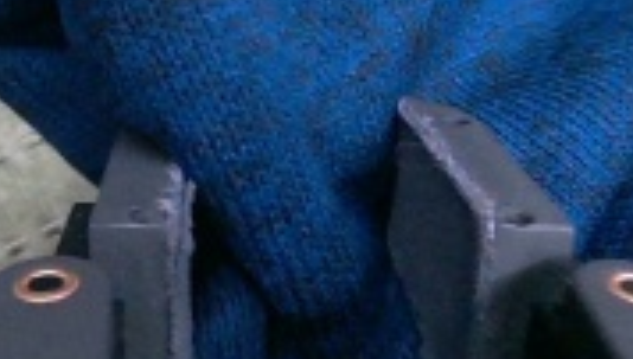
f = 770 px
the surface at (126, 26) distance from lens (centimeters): 9.0
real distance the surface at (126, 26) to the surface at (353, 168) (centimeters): 3.6
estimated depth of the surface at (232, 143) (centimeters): 9.2
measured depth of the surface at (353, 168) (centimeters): 10.6
